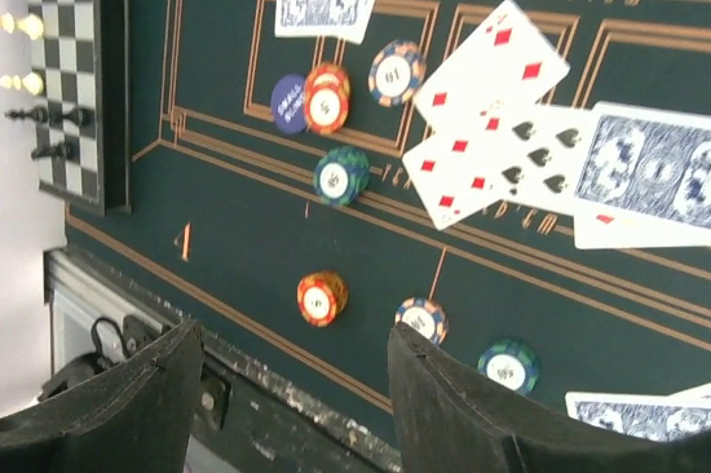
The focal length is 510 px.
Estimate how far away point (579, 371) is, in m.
0.342
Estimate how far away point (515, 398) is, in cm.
9.0
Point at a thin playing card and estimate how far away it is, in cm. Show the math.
Position in the image: (649, 157)
Edges: (641, 215), (656, 110)
Span in the image = √((656 - 641)² + (215 - 110)²) = 106 px
Actual span ≈ 6.0 cm
Distance = focal length · actual span / span in the image = 510 · 6.0 / 106 = 28.9 cm
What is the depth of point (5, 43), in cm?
62.7
